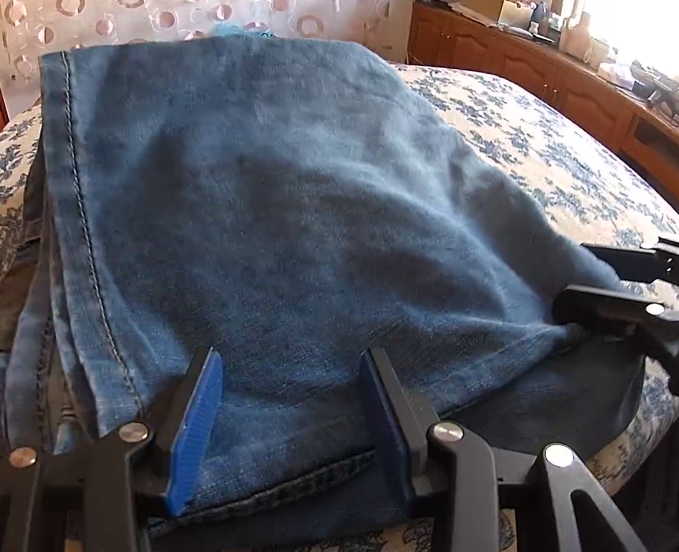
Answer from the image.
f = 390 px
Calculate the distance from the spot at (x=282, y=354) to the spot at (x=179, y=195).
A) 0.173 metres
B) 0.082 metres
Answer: B) 0.082 metres
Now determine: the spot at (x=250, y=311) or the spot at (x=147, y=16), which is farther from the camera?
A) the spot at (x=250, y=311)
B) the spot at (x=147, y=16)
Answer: B) the spot at (x=147, y=16)
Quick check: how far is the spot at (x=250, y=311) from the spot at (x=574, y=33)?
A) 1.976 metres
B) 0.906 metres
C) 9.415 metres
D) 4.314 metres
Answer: A) 1.976 metres
